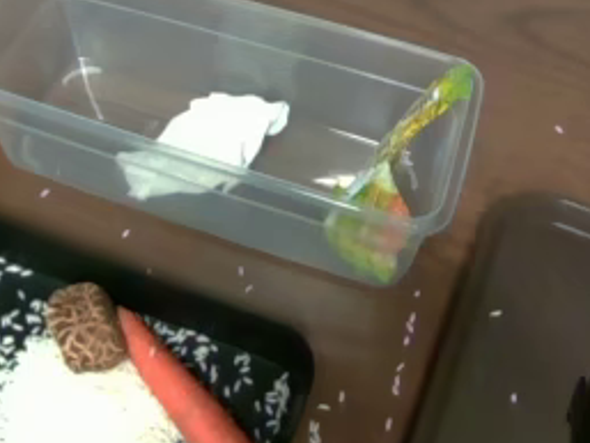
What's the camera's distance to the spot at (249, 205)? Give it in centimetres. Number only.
45.1
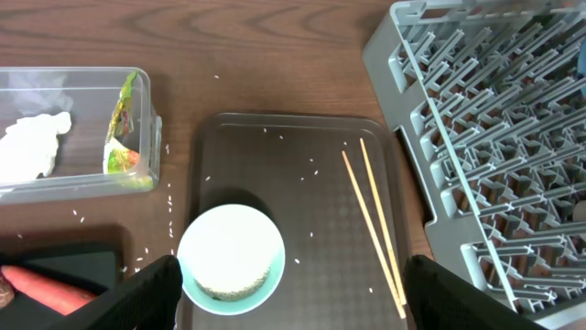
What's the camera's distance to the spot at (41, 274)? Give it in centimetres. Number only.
33.8
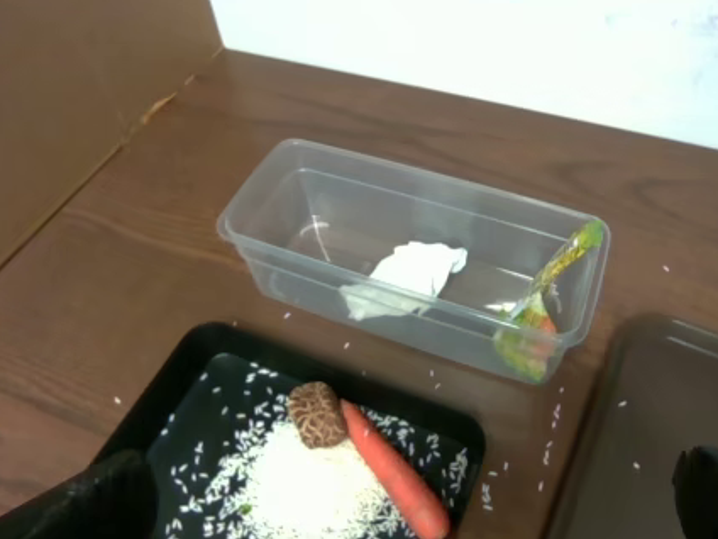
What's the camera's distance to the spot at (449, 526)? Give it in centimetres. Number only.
38.4
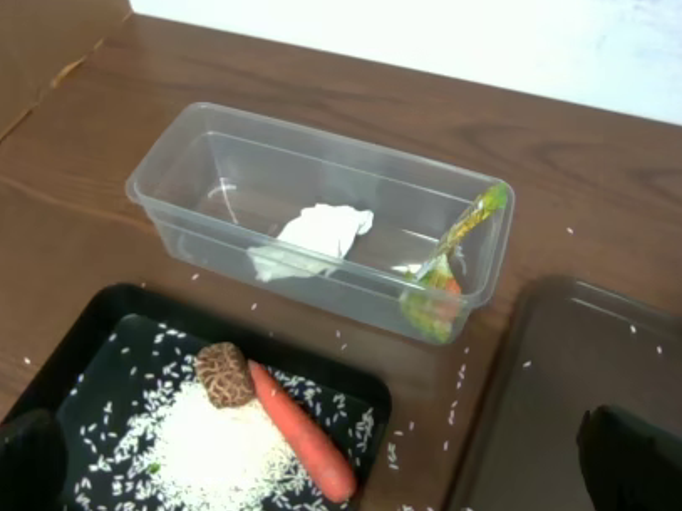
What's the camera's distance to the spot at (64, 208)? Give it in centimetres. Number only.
57.4
